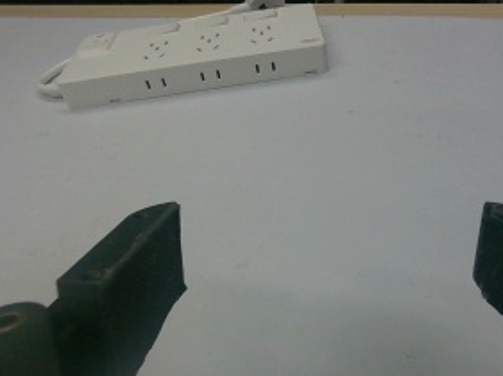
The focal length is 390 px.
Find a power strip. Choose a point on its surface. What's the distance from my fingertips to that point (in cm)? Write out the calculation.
Where the fingertips would meet: at (323, 222), depth: about 11.2 cm
Power strip: at (222, 51), depth: about 30.8 cm
Ahead = object depth - fingertip depth = 30.8 - 11.2 = 19.6 cm
Right of the fingertips: about -6.4 cm
Down from the fingertips: about -12.5 cm
Distance = sqrt(ahead^2 + right^2 + down^2) = sqrt(19.6^2 + (-6.4)^2 + (-12.5)^2) = 24.1 cm
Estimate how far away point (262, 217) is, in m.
0.214
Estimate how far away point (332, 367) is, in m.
0.154
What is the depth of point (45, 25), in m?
0.467
